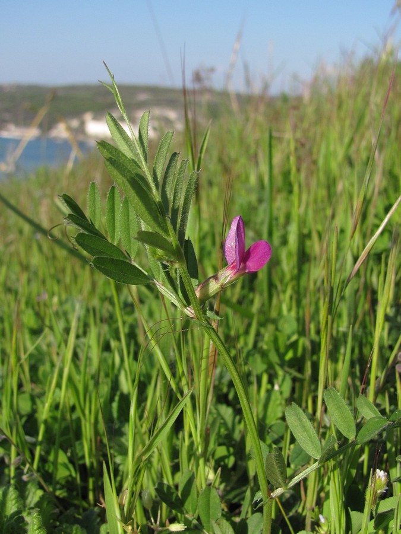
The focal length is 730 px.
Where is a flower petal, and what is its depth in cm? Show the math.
Location: (235, 242)
Edge pixels: (236, 269), (237, 215)
Size in the image = √((237 − 236)² + (269 − 215)²) = 54 px
True size ≈ 1.2 cm
Distance = focal length × true size / size in the image = 730 × 1.2 / 54 = 16.2 cm
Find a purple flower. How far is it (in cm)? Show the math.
Location: (235, 260)
Edge pixels: (201, 301), (261, 240)
Size in the image = √((261 − 201)² + (301 − 240)²) = 86 px
True size ≈ 1.9 cm
Distance = focal length × true size / size in the image = 730 × 1.9 / 86 = 16.1 cm
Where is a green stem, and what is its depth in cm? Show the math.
Location: (237, 388)
Edge pixels: (173, 234), (271, 528)
Size in the image = √((271 − 173)² + (528 − 234)²) = 310 px
True size ≈ 7.0 cm
Distance = focal length × true size / size in the image = 730 × 7.0 / 310 = 16.5 cm
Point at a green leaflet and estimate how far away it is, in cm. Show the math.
Location: (133, 187)
Edge pixels: (101, 141), (167, 236)
Size in the image = √((167 − 101)² + (236 − 141)²) = 116 px
True size ≈ 2.4 cm
Distance = focal length × true size / size in the image = 730 × 2.4 / 116 = 15.1 cm
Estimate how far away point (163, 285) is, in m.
0.171
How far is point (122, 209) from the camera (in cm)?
18.9
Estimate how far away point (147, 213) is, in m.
0.155
